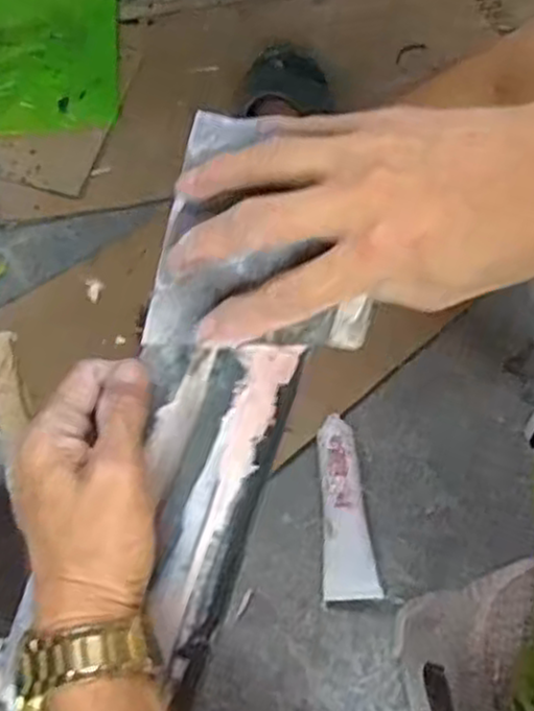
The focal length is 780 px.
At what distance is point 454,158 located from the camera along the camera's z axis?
288mm

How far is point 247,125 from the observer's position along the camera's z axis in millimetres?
339

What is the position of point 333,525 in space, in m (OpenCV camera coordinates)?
(0.061, 0.156, 0.750)

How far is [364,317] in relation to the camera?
302mm

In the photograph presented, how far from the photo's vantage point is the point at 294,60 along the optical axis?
96.0 cm

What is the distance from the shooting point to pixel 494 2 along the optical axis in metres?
1.093

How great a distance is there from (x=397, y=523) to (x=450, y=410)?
13.2 cm

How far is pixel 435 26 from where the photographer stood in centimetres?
104.7

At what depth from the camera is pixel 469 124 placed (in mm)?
297

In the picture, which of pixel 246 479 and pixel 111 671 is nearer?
pixel 111 671

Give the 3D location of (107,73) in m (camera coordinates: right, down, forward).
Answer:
(-0.209, -0.370, 0.979)

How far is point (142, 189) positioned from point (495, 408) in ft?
1.529

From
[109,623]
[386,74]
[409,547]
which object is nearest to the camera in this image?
[109,623]

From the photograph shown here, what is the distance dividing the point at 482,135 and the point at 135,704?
248mm

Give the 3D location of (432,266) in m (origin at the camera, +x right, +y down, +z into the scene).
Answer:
(0.059, -0.033, 0.285)

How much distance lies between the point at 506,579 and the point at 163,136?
641mm

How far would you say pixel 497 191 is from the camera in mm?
281

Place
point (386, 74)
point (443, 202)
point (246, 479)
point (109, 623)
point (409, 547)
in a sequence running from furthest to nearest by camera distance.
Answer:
point (386, 74) → point (409, 547) → point (246, 479) → point (109, 623) → point (443, 202)

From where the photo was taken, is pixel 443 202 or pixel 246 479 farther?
pixel 246 479

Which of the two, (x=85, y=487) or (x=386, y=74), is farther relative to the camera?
(x=386, y=74)

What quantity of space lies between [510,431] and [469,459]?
53mm

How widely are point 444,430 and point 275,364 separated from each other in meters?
0.529

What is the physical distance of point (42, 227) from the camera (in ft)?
2.896
